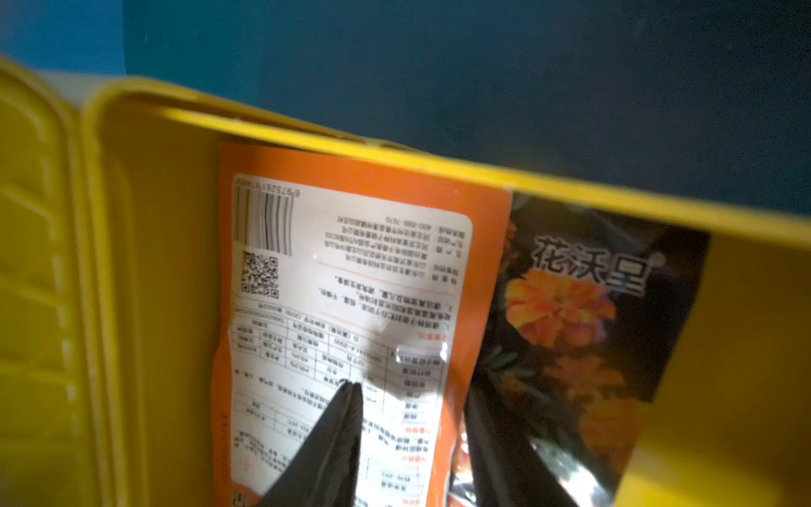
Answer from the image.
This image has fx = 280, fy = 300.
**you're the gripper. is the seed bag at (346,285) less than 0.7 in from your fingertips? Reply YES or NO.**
NO

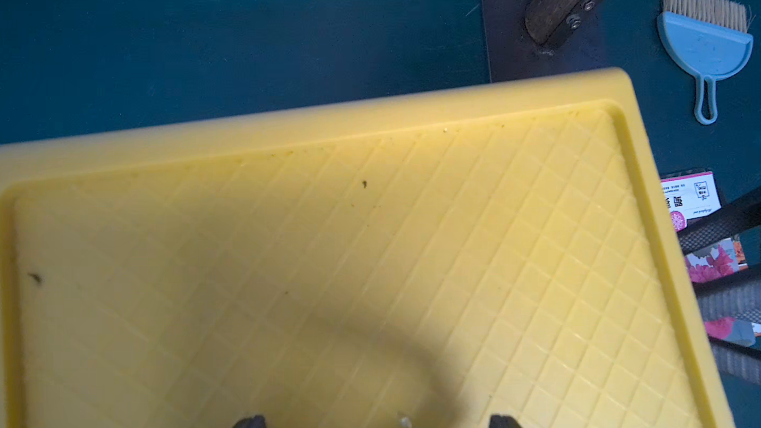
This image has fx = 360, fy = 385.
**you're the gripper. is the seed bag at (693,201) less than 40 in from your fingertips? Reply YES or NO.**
YES

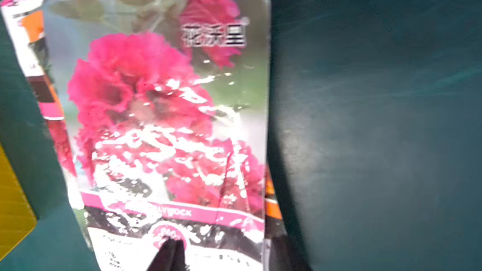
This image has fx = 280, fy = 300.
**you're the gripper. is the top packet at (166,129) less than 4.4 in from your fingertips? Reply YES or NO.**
YES

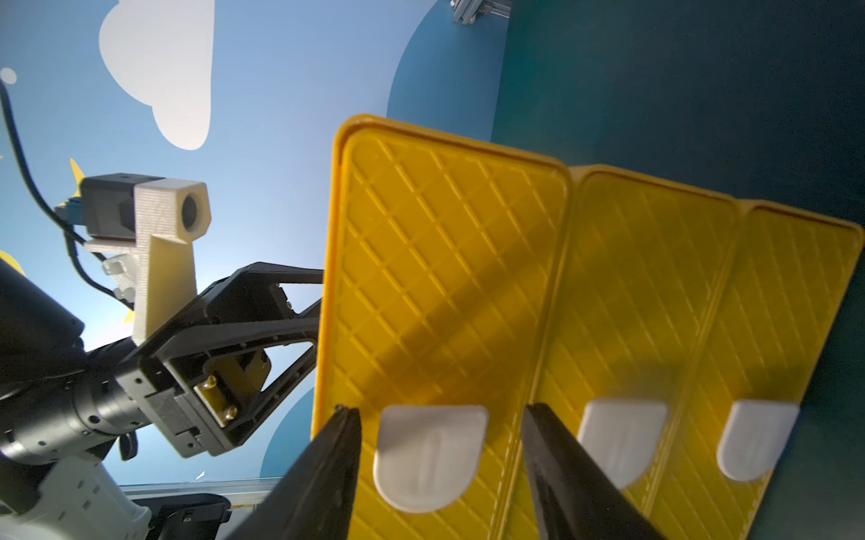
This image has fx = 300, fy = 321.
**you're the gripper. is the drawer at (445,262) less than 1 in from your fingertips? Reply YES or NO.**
NO

